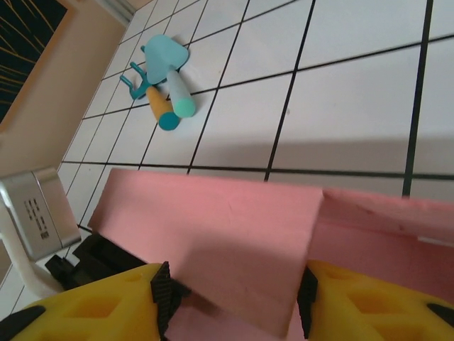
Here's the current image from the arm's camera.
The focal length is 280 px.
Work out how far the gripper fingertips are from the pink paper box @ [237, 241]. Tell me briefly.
The separation between the fingertips and the pink paper box @ [237, 241] measures 13 millimeters.

